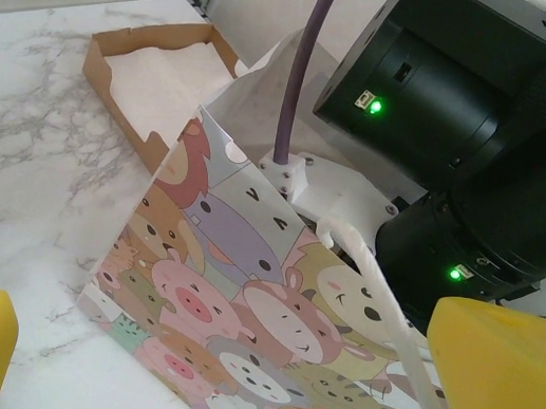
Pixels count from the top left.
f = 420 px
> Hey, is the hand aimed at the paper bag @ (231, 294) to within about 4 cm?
Nope
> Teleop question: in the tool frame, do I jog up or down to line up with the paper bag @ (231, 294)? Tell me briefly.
It's down.
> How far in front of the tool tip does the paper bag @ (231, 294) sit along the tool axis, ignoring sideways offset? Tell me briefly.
The paper bag @ (231, 294): 9.5 cm.
